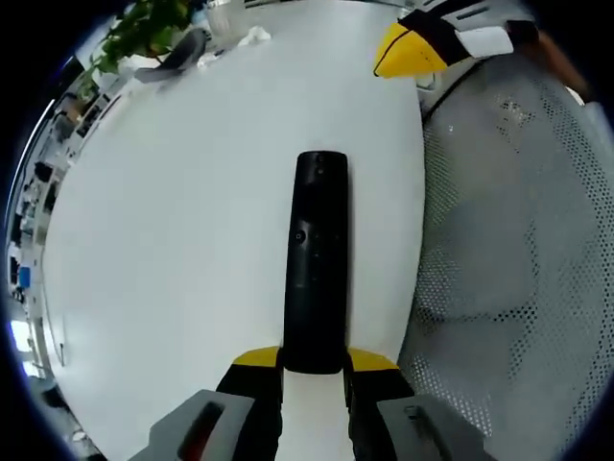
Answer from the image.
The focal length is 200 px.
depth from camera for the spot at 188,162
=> 16.5 cm
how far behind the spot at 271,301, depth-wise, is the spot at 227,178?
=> 2.3 cm
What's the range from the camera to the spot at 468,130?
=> 12.6 cm
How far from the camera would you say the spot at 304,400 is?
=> 11.7 cm
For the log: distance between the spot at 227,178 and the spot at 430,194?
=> 18.6 cm
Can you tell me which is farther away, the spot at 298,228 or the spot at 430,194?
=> the spot at 430,194
